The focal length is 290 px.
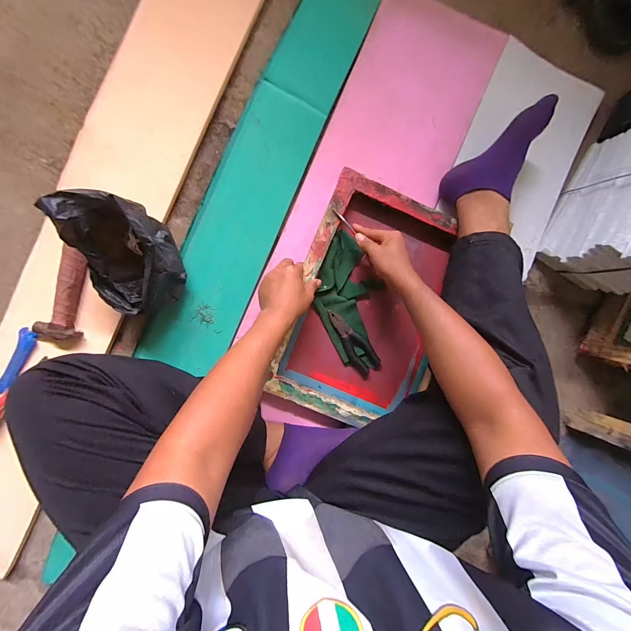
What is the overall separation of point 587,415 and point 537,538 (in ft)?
1.76

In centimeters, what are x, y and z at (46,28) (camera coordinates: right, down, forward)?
(-50.3, -53.6, 54.9)

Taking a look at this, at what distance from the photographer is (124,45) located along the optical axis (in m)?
0.56

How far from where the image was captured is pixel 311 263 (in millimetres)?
578

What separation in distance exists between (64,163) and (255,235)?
38.7 centimetres

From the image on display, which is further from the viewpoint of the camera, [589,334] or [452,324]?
[589,334]

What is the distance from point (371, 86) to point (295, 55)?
16.2 centimetres

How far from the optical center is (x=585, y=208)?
1.927 feet

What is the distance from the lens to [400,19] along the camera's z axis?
0.59m

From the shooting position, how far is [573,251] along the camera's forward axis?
57.6cm

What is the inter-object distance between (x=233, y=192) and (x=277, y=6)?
37.3 centimetres

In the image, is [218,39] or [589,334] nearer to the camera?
[218,39]

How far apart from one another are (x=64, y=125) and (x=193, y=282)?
0.39 m

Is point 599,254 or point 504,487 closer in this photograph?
point 504,487

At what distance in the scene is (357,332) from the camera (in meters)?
0.60

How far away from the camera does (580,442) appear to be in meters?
0.59

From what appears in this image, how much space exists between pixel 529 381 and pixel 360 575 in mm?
349

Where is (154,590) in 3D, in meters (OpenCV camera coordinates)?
(-0.115, 0.197, 0.210)

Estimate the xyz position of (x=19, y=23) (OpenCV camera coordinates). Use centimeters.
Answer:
(-54.8, -54.1, 54.4)

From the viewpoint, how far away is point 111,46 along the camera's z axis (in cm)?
56.6

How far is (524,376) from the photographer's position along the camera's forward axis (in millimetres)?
443

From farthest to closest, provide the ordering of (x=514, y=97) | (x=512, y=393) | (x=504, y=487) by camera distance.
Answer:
(x=514, y=97) > (x=512, y=393) > (x=504, y=487)

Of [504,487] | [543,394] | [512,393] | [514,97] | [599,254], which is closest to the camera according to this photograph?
[504,487]
